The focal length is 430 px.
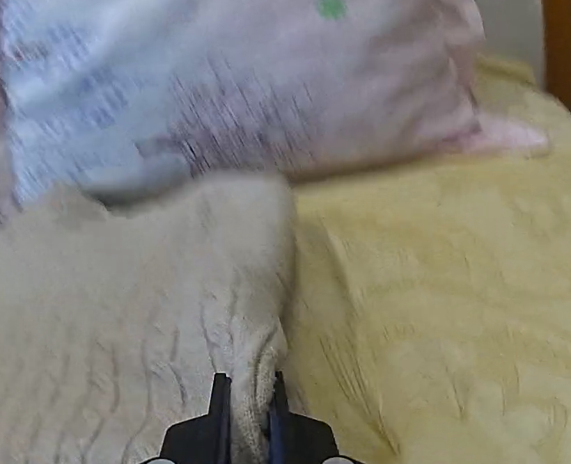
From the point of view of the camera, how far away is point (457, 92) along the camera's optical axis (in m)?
0.346

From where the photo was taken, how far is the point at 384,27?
0.290 m

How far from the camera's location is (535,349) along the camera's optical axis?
175mm

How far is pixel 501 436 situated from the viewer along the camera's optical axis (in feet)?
0.473

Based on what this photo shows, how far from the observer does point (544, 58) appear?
0.499 meters

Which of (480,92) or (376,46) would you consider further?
(480,92)

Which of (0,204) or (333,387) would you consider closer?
(333,387)

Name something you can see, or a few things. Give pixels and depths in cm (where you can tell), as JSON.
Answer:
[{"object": "sweater", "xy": [110, 341]}, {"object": "bedspread", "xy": [528, 348], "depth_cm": 17.6}]

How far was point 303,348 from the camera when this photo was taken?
0.687 ft

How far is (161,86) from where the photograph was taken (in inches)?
11.58

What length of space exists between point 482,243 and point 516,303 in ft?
0.175

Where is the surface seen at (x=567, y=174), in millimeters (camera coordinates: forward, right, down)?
(289, 227, -51)

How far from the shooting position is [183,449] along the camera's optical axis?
7.9cm

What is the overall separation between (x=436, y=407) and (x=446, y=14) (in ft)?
1.093

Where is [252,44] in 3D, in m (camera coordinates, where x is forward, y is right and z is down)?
(0.285, -0.021, -0.135)

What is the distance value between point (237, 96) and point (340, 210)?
10.9cm

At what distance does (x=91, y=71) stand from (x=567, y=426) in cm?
37.2

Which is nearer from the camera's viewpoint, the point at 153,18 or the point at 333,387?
the point at 333,387
